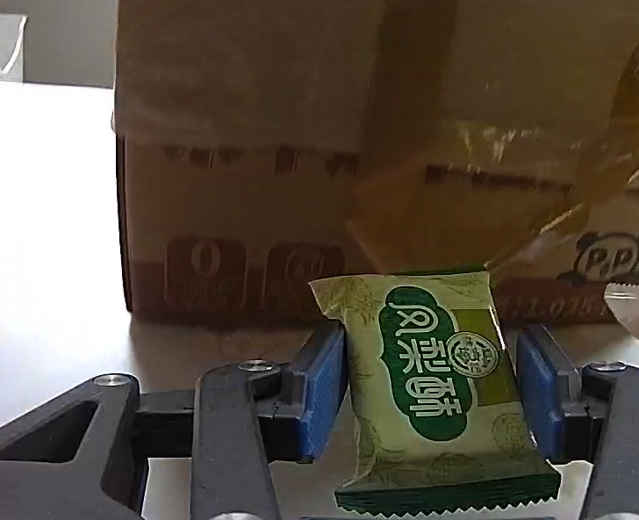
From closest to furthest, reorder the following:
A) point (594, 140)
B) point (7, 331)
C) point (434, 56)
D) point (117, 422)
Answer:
point (117, 422) → point (434, 56) → point (594, 140) → point (7, 331)

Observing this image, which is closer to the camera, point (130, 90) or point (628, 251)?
point (130, 90)

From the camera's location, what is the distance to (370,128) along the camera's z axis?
0.26 meters

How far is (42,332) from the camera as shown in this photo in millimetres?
296

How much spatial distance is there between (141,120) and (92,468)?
0.19 m

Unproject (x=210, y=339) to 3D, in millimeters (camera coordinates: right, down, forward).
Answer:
(-53, 38, 311)

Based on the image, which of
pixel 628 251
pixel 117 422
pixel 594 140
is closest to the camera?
pixel 117 422

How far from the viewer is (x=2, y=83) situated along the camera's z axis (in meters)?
0.51

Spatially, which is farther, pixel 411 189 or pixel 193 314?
pixel 193 314

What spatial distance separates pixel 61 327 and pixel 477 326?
22.1 centimetres

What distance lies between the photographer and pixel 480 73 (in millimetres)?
244

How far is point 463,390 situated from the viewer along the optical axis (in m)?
0.14

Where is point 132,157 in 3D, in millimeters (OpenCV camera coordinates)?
(-77, -39, 257)

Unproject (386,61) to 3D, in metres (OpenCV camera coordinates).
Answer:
(0.024, -0.074, 0.239)

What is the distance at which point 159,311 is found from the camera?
0.31m

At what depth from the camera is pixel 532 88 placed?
0.25m

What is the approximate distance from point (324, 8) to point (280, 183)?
76mm

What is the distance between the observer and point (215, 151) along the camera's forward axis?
258 millimetres

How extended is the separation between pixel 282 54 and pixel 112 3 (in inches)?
53.26

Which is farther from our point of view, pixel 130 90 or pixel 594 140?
pixel 594 140

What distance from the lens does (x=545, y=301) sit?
1.076ft

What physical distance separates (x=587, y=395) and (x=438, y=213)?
177 millimetres

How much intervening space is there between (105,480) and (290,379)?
0.04m
